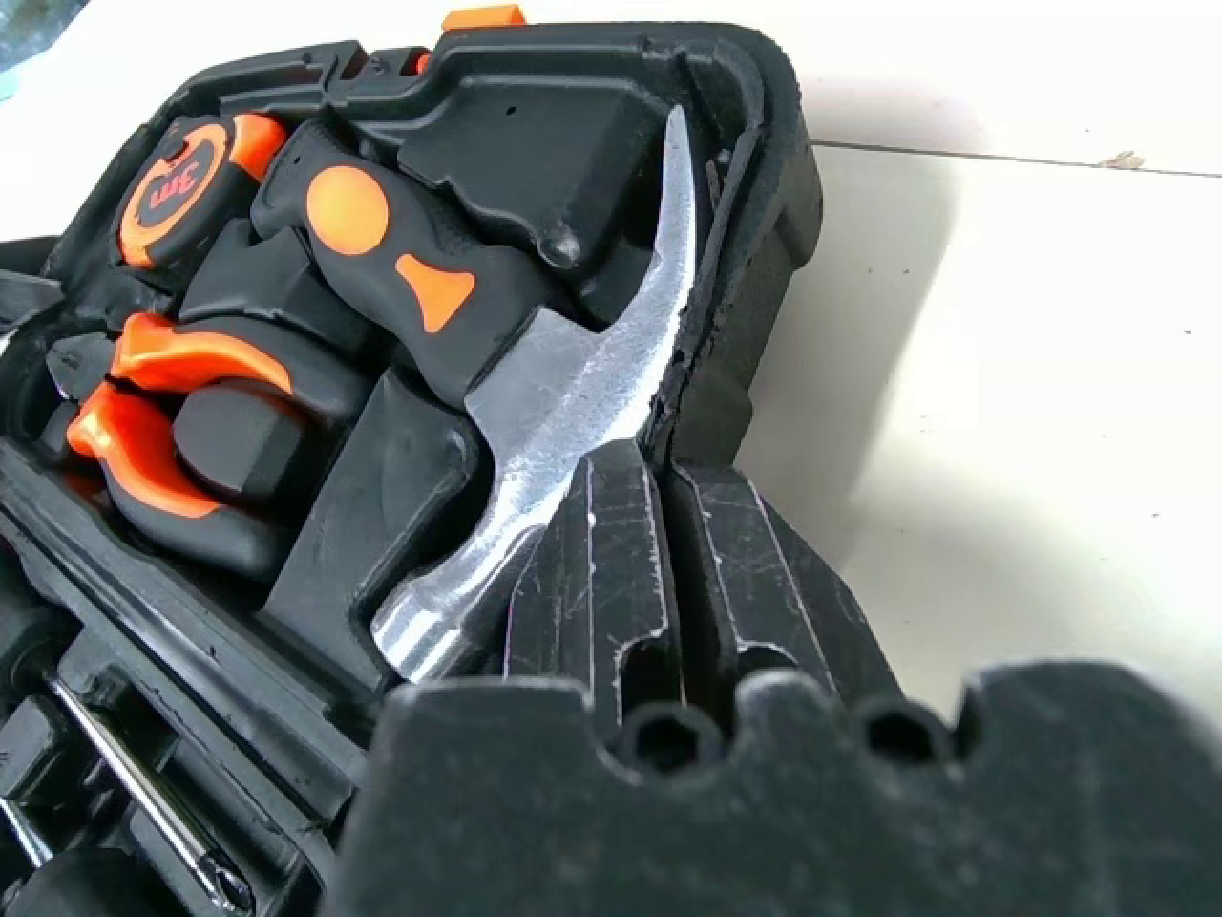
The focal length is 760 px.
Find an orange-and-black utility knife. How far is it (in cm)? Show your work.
Position in the image: (201, 176)
Endpoints: (146, 268), (238, 114)
Size in pixels = √((238 − 146)² + (268 − 114)²) = 179 px
Physical size ≈ 5.0 cm
Distance from the camera = focal length × physical size / size in pixels = 760 × 5.0 / 179 = 21.2 cm
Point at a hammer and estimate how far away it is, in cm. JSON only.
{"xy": [548, 390], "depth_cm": 11.6}
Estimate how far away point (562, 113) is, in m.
0.144
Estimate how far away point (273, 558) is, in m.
0.141
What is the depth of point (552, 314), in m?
0.127
